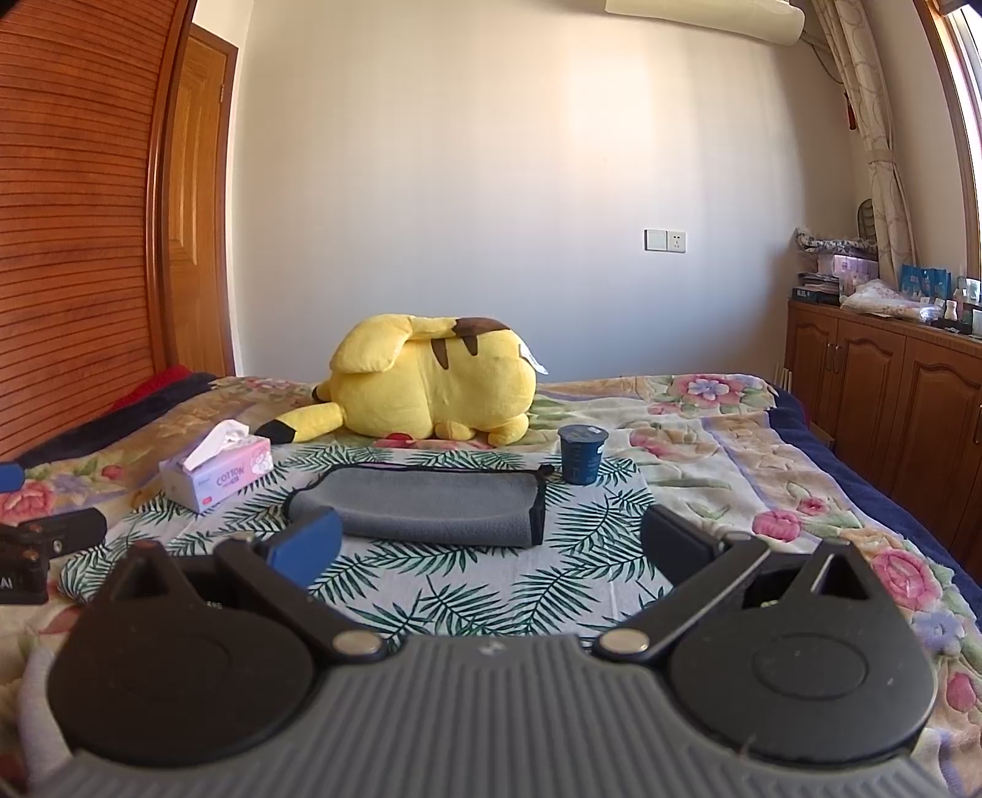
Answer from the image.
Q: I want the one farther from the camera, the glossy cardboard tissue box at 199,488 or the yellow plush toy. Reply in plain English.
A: It would be the yellow plush toy.
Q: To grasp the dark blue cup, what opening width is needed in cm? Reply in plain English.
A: Maybe 5.3 centimetres.
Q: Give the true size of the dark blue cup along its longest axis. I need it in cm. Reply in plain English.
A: It's about 8.1 centimetres long.
